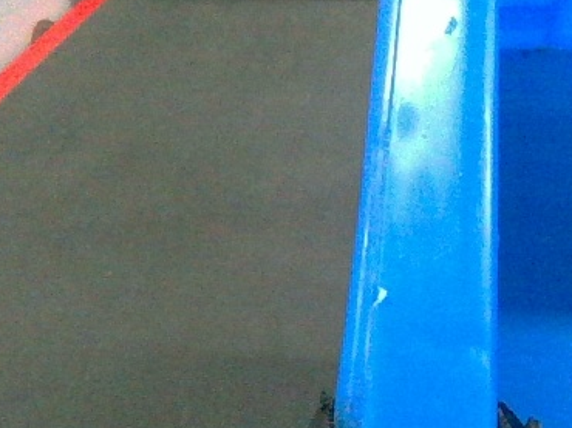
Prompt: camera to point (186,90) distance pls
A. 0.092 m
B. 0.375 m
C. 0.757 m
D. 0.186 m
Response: C

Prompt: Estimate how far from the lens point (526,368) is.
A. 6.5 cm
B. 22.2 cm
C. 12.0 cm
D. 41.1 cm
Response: B

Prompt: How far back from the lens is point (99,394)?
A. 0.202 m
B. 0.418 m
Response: B

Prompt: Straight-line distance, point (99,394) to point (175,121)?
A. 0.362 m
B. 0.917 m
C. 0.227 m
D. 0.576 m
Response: A

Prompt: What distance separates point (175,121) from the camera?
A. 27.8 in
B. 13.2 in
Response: A

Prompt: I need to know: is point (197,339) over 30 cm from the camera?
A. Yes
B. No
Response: A

